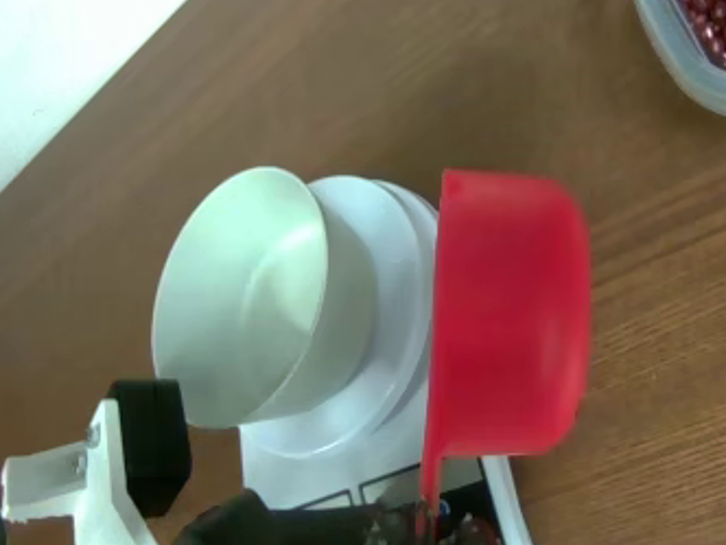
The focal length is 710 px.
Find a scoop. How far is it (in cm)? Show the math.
Position in the image: (510, 300)
Opposite edges: (432, 341), (587, 351)
Apparent size = √((587 − 432)² + (351 − 341)²) = 155 px
True size ≈ 2.2 cm
Distance = focal length × true size / apparent size = 710 × 2.2 / 155 = 10.1 cm
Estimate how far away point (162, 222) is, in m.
0.537
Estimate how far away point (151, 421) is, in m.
0.260
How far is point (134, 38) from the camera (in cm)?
62.9
